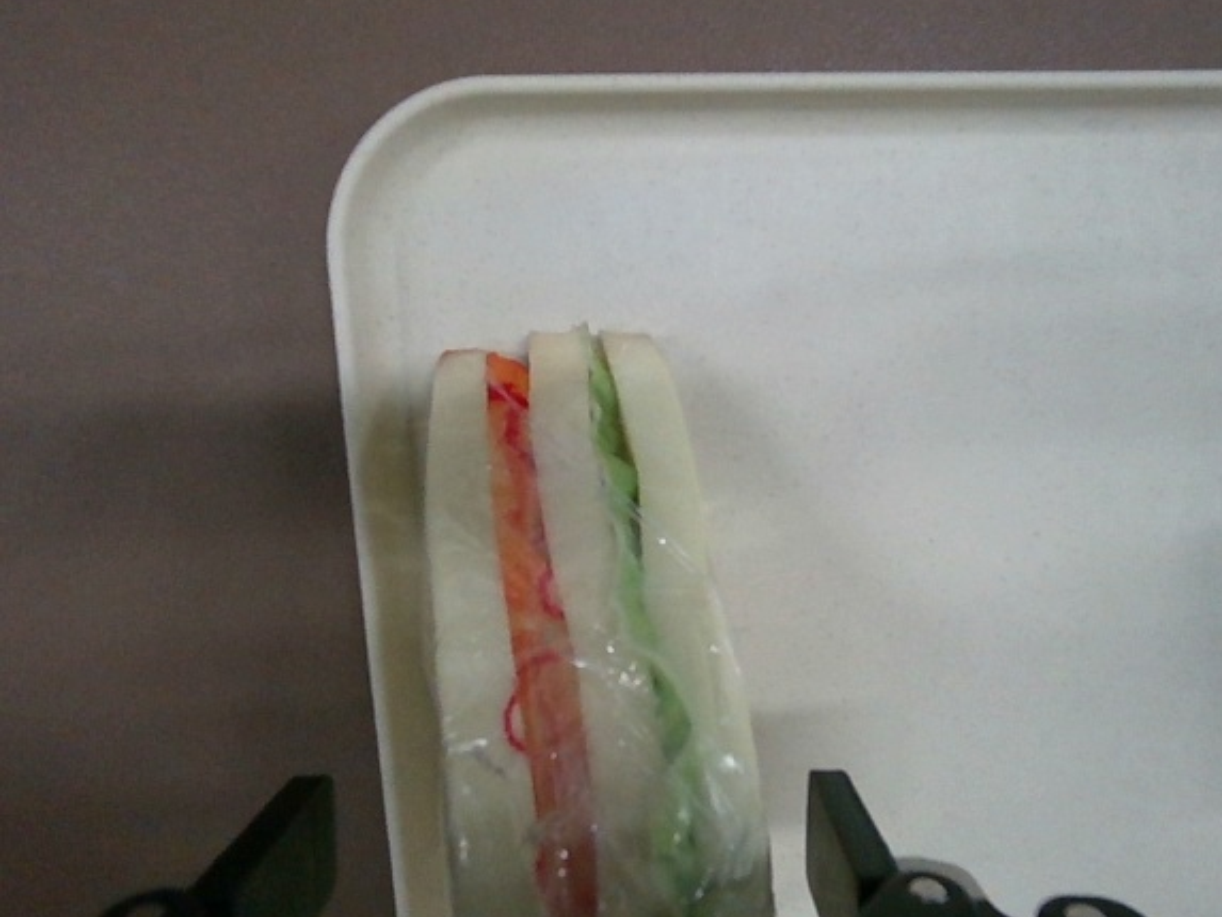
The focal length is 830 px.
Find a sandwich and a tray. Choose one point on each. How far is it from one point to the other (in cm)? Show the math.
Sandwich: pixel (604, 809), depth: about 11.7 cm
Tray: pixel (1011, 340), depth: about 18.6 cm
Difference in the image plane: about 11.4 cm
Depth difference = 18.6 - 11.7 = 6.9 cm
Total distance = sqrt(difference in the image plane^2 + depth difference^2) = sqrt(11.4^2 + 6.9^2) = 13.3 cm
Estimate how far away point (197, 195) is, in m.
0.174
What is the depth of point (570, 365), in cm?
16.9
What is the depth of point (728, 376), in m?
0.184
